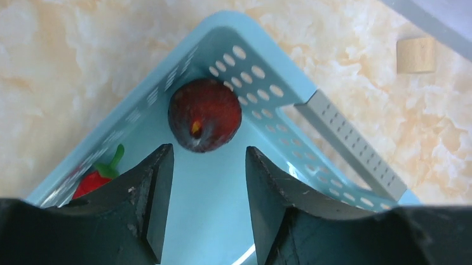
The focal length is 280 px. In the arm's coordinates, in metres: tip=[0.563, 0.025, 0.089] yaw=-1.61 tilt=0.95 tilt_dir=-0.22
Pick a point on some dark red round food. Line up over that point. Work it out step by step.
Dark red round food: pixel (205, 111)
Where the gripper would land: (197, 150)
Error right in the picture ≈ 0.003 m
Error up in the picture ≈ 0.025 m
Picture right, in the arm's axes = (cos(yaw), sin(yaw)) = (cos(-1.61), sin(-1.61)) = (-0.039, -0.999)
Picture up, in the arm's axes = (-sin(yaw), cos(yaw)) = (0.999, -0.039)
Move = error right × picture right + error up × picture up = 0.003 × (-0.039, -0.999) + 0.025 × (0.999, -0.039) = (0.025, -0.004) m
New position = tip + move = (0.563, 0.025) + (0.025, -0.004) = (0.588, 0.021) m
Distance to move = √(0.025² + (-0.004)²) = 0.025 m
Lined up to begin with (within 0.02 m)? 0.025 ≥ 0.02, so no
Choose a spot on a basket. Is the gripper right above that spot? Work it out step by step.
Basket: pixel (229, 52)
Where the gripper would land: (197, 150)
Error right in the picture ≈ 0.013 m
Error up in the picture ≈ 0.057 m
Picture right, in the arm's axes = (cos(yaw), sin(yaw)) = (cos(-1.61), sin(-1.61)) = (-0.039, -0.999)
Picture up, in the arm's axes = (-sin(yaw), cos(yaw)) = (0.999, -0.039)
Move = error right × picture right + error up × picture up = 0.013 × (-0.039, -0.999) + 0.057 × (0.999, -0.039) = (0.056, -0.015) m
New position = tip + move = (0.563, 0.025) + (0.056, -0.015) = (0.619, 0.010) m
Distance to move = √(0.056² + (-0.015)²) = 0.058 m
Lined up (within 0.02 m)? 0.058 ≥ 0.02, so no
